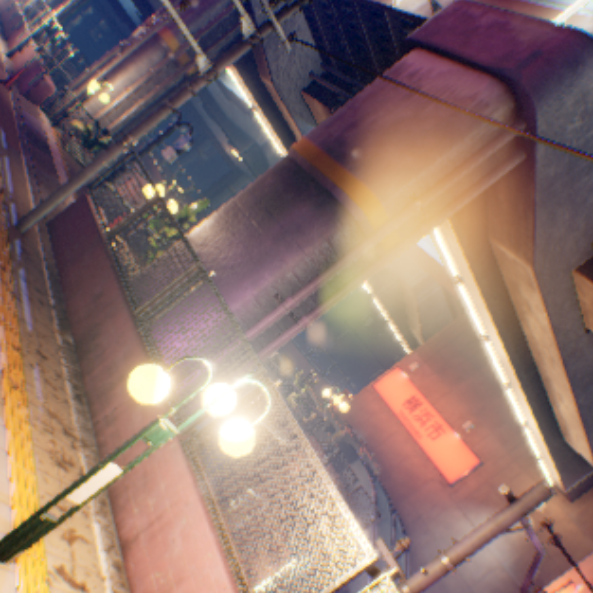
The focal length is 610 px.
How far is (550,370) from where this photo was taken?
603 inches

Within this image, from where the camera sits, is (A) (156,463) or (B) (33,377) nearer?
(A) (156,463)

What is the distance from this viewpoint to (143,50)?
21.7 metres

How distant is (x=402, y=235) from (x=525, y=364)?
7296mm

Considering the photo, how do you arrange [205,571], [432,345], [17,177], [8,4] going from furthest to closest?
1. [8,4]
2. [432,345]
3. [17,177]
4. [205,571]

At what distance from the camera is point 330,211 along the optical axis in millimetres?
10676

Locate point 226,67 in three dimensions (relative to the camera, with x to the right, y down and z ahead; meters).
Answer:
(-1.16, -3.74, 10.46)

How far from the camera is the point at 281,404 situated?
6.10 metres

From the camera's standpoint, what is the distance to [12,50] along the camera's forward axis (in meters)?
24.9

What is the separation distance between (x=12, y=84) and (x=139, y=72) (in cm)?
430

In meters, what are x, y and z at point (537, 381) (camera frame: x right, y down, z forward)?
(6.72, 2.44, 16.73)

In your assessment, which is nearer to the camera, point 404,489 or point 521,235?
point 521,235

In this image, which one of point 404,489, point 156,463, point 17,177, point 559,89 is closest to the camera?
point 156,463

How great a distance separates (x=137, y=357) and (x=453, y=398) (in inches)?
851

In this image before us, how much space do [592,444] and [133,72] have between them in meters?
18.7

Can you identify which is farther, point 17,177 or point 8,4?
point 8,4

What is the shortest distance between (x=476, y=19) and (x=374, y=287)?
2030 centimetres

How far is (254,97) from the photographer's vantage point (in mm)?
24221

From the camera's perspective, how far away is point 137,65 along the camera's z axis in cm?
2133

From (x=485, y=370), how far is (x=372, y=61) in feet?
48.0

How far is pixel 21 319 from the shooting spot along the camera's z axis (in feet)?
26.1

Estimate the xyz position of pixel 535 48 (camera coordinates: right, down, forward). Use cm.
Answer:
(397, -406, 1048)

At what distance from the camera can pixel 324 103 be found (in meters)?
22.0
